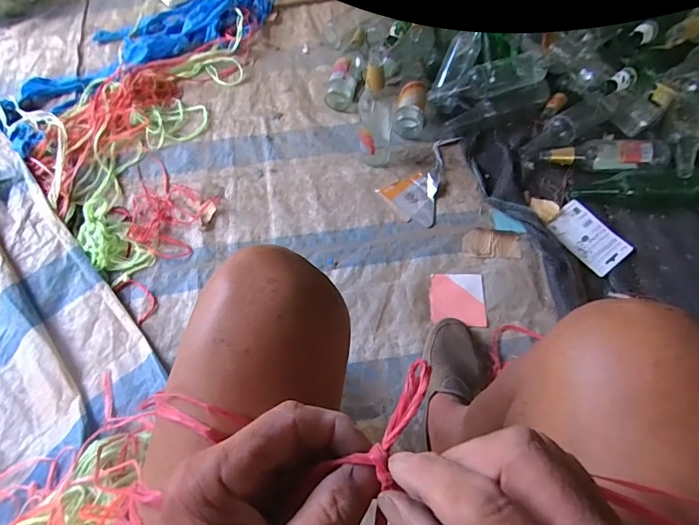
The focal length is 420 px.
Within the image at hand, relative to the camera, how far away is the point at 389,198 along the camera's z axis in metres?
0.949

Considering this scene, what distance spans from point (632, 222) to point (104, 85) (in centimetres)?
133.4

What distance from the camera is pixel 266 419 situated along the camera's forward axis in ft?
0.627

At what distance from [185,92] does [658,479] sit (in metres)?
1.227

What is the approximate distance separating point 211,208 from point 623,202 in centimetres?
93.3

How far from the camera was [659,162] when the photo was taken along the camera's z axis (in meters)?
0.951

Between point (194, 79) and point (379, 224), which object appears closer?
point (379, 224)

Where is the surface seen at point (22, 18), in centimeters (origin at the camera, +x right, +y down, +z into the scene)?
(-106.5, -79.3, 135.7)

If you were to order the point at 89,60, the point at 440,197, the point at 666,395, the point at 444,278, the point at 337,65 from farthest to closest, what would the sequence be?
the point at 89,60, the point at 337,65, the point at 440,197, the point at 444,278, the point at 666,395

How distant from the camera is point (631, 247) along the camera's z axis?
88.6 cm

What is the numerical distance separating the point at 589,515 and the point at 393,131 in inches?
38.57

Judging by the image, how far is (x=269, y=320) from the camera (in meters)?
0.251

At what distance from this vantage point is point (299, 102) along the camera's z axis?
1105 mm

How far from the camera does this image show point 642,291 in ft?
2.759

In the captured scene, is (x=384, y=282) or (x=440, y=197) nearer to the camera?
(x=384, y=282)

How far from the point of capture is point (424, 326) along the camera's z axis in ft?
2.645

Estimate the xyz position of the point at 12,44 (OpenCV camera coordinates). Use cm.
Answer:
(-103.4, -66.8, 128.1)

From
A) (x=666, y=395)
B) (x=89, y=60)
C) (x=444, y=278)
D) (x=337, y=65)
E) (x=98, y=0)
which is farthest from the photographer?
(x=98, y=0)

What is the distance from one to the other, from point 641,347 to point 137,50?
1.344m

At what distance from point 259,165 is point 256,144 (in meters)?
0.075

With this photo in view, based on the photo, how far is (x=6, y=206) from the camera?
35.64 inches

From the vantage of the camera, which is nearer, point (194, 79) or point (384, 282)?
point (384, 282)

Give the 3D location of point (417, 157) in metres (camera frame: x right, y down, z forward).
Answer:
(0.167, -0.256, 1.017)
